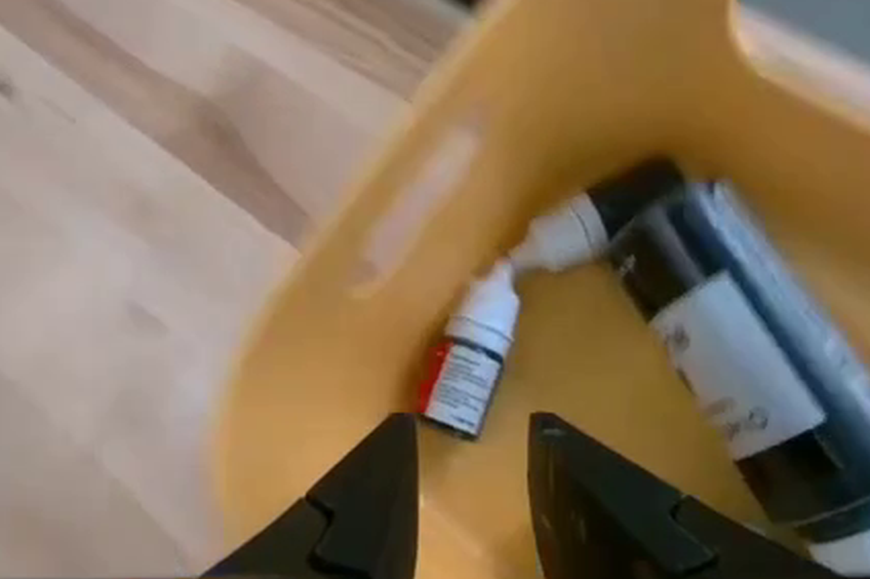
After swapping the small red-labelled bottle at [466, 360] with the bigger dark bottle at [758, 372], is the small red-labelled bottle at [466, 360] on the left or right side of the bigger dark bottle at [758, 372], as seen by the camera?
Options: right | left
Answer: right
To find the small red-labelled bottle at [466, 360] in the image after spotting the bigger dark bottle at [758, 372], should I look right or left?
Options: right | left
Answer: left
